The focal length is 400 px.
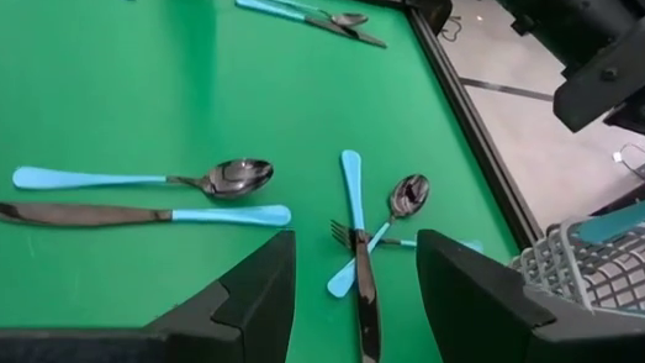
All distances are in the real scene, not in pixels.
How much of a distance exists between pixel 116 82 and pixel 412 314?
35.7 centimetres

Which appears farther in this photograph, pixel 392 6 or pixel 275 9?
pixel 392 6

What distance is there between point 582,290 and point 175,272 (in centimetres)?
27.7

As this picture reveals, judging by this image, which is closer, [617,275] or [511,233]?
[617,275]

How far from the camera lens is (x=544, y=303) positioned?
0.221 feet

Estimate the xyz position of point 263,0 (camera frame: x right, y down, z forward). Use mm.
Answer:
(-86, -261, 569)

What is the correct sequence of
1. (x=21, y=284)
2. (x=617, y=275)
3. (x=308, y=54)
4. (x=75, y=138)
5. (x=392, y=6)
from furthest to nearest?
(x=392, y=6) → (x=308, y=54) → (x=75, y=138) → (x=617, y=275) → (x=21, y=284)

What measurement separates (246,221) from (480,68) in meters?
2.62

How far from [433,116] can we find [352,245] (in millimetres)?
253

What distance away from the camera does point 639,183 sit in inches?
95.08

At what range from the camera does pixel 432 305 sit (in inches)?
3.70

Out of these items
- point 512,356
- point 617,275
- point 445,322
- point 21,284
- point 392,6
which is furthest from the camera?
point 392,6

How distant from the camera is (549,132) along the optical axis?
2420 mm

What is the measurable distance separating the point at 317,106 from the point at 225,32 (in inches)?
6.07

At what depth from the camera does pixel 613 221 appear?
26.6 centimetres

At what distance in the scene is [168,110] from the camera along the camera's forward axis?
391 millimetres

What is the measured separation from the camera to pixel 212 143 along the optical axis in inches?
15.21

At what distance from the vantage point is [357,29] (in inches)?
23.86

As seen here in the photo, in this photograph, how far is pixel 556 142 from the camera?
237.8cm

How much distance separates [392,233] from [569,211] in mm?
1988

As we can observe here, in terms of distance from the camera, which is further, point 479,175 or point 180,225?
point 479,175

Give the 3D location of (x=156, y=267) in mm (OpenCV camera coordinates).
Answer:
(-126, 64, 299)

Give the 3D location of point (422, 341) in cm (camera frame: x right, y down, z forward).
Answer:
(8.4, 13.4, 33.7)
